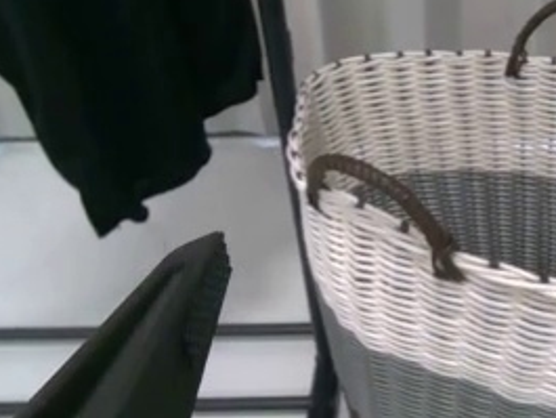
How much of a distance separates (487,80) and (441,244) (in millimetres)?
353

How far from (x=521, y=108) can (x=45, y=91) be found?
18.62 inches

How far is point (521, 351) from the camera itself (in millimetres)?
479

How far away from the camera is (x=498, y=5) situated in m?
1.231

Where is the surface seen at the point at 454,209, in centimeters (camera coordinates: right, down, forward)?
(22.2, -0.1, 83.8)

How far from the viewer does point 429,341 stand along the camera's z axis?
1.746ft

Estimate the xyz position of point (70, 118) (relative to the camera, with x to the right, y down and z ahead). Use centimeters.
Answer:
(-18.4, -8.1, 68.9)

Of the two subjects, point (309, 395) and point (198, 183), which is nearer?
point (309, 395)

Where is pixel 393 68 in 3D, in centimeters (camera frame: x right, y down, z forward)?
(13.3, -16.0, 77.7)

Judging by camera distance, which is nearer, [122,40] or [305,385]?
[122,40]

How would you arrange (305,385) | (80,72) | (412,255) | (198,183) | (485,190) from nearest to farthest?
(412,255)
(80,72)
(485,190)
(305,385)
(198,183)

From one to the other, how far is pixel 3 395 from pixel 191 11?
0.626 meters

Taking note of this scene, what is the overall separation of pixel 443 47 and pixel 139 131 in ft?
2.460

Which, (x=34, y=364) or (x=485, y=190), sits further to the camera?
(x=34, y=364)

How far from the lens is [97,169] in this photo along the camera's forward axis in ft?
2.398

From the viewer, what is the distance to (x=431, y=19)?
127.1 centimetres

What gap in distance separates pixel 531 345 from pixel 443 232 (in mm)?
114

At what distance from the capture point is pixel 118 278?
4.031ft

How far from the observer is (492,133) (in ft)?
2.520

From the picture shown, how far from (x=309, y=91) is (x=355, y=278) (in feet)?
0.865

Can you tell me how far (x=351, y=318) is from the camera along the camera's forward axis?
1.957 ft

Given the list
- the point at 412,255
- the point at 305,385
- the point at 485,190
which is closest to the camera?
the point at 412,255

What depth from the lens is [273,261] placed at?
47.70 inches
